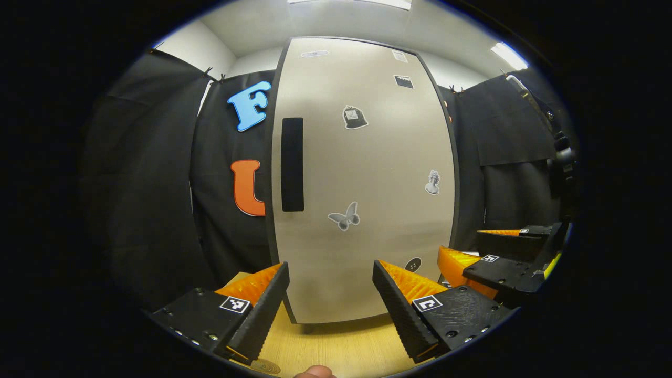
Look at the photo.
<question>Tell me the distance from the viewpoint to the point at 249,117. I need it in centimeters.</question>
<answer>68 cm.</answer>
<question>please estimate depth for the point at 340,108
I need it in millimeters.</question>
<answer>242 mm.</answer>
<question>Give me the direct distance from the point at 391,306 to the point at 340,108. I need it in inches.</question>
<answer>11 in.</answer>
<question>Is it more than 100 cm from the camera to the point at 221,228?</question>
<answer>No.</answer>
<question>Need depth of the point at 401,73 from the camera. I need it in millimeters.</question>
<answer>264 mm.</answer>
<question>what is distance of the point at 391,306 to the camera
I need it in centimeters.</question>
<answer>9 cm.</answer>
